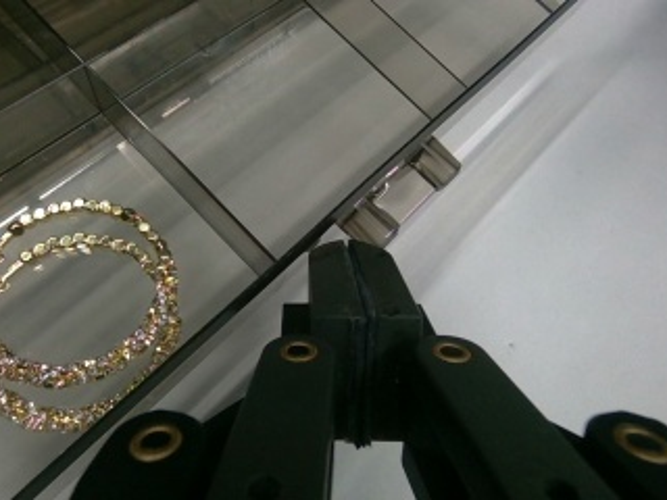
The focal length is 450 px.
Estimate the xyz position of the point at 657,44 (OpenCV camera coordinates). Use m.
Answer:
(0.134, -0.085, 0.195)

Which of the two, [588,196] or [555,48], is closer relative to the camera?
[588,196]

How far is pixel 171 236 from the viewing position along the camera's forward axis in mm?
138

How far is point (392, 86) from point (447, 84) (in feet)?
0.07

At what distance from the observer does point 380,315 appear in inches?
3.03

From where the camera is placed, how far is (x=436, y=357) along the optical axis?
7.0cm

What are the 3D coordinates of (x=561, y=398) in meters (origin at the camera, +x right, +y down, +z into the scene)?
(0.064, 0.042, 0.130)

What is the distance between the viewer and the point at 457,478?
2.51 inches

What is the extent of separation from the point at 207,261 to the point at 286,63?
0.09m

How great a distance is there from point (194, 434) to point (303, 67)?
0.15m

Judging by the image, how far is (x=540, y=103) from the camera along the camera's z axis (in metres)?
0.18

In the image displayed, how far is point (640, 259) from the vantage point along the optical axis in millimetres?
152

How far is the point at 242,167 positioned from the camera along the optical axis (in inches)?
5.99

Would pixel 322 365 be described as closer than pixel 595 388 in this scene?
Yes

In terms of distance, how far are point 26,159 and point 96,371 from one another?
81 millimetres

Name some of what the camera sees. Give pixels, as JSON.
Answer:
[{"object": "small clear handle", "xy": [401, 192]}]

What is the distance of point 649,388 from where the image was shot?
5.27 inches
